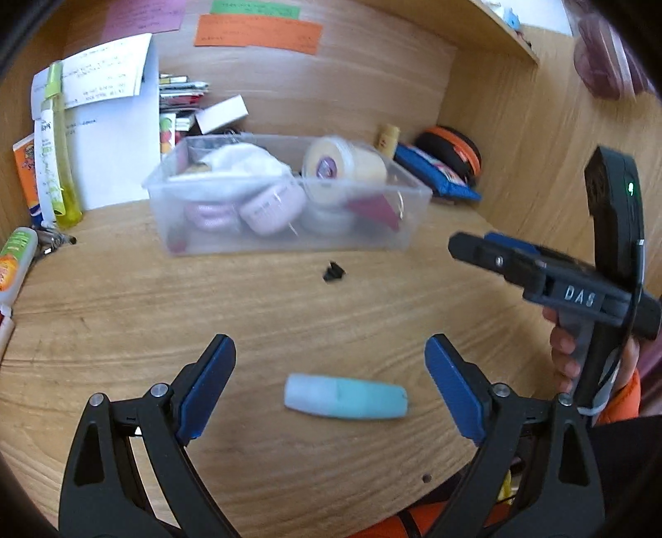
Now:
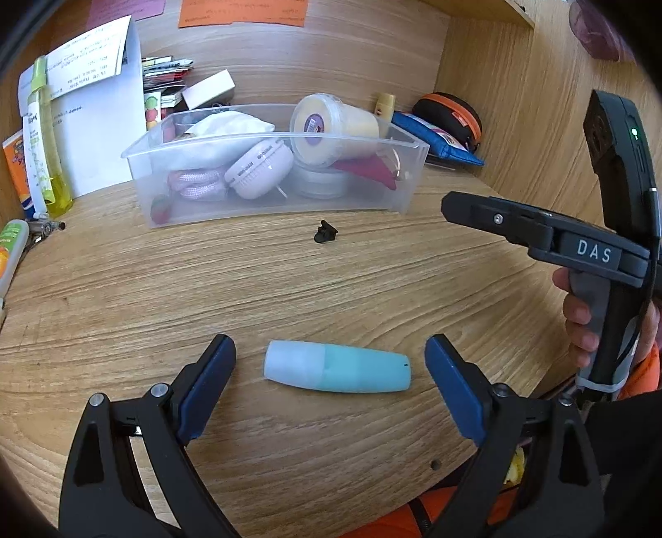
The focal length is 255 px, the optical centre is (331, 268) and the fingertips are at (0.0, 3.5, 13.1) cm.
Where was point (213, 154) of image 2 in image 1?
[230, 191]
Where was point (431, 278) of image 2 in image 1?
[428, 316]
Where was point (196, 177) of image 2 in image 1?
[212, 210]
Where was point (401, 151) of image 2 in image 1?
[405, 195]
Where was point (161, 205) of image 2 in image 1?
[178, 234]
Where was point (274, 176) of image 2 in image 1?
[288, 216]
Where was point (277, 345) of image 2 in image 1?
[296, 379]
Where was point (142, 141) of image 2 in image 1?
[160, 169]
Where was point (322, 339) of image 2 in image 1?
[332, 373]
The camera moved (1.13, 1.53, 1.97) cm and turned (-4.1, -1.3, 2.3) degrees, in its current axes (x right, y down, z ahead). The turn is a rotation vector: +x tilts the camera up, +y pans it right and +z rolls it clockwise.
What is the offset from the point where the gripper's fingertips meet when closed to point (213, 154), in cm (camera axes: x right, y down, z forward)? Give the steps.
Match in image 1: (230, 191)
Lens distortion: too large to triangulate
Depth ≈ 15.6 cm
Right of the camera ≈ -8.5 cm
Down from the camera ≈ -8.2 cm
Offset = (right, down, depth) − fingertips = (-8.5, -8.2, 15.6) − (0.0, 3.5, 13.1) = (-8.5, -11.7, 2.5) cm
If I closed now, would that point be between the fingertips? no
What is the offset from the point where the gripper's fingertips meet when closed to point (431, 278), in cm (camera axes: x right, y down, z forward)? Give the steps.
Match in image 1: (428, 316)
Lens distortion: too large to triangulate
Depth ≈ 18.9 cm
Right of the camera ≈ 7.8 cm
Down from the camera ≈ 0.8 cm
Offset = (right, down, depth) − fingertips = (7.8, 0.8, 18.9) − (0.0, 3.5, 13.1) = (7.8, -2.7, 5.8) cm
If I closed now, would that point be between the fingertips? no
